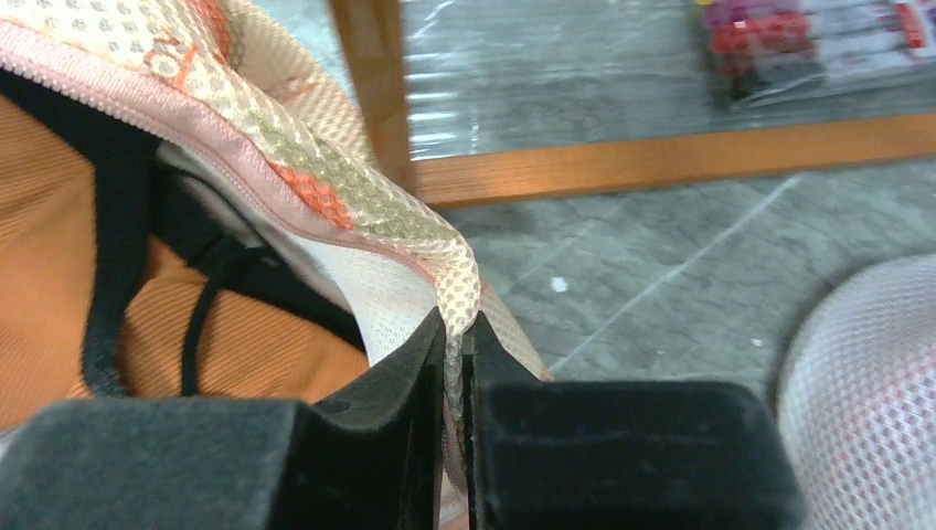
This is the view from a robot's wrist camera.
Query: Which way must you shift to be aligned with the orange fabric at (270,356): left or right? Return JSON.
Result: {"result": "left"}
